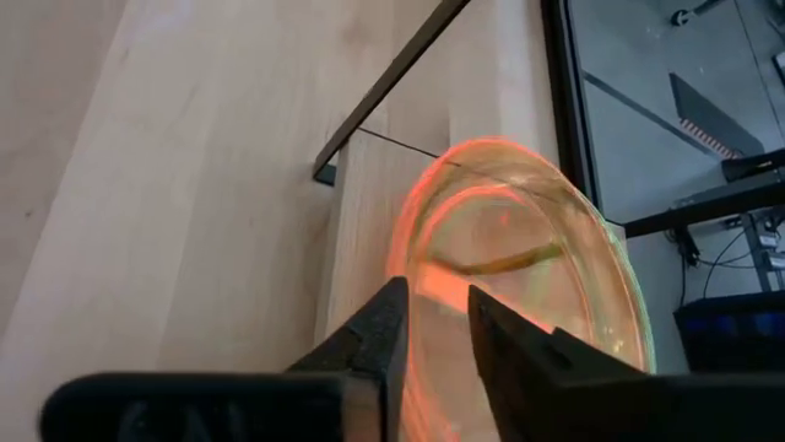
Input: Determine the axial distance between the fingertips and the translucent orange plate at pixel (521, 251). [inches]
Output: 3.2 inches in the pointing direction.
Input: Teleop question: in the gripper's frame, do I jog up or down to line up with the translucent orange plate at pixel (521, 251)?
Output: Shift down.
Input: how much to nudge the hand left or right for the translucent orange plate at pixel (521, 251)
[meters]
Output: It's 0.052 meters right.
